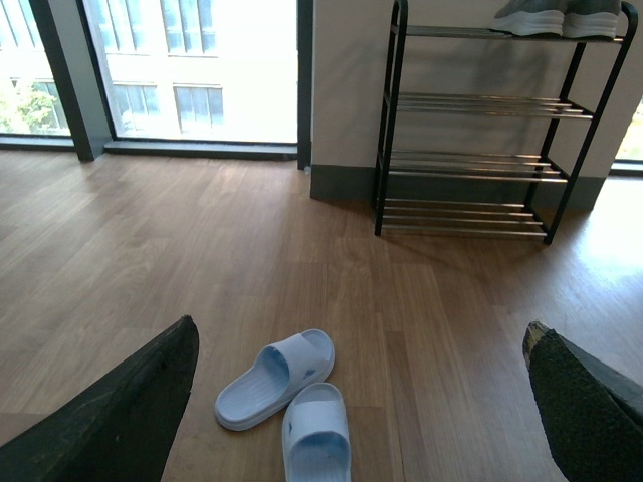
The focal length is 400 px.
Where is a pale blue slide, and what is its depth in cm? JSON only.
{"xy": [297, 362], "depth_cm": 64.5}
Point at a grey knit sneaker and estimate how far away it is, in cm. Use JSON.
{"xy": [520, 17], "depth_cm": 83.3}
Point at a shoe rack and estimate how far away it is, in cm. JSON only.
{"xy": [516, 220], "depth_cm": 113.0}
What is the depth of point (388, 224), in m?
1.141
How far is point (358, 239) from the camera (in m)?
1.079
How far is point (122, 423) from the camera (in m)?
0.069
